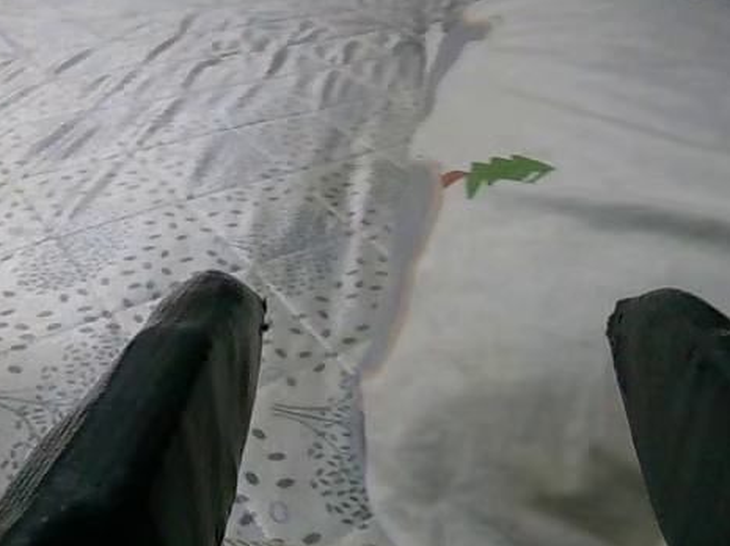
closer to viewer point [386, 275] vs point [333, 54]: Point [386, 275]
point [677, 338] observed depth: 8.2 centimetres
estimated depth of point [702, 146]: 28.3 centimetres
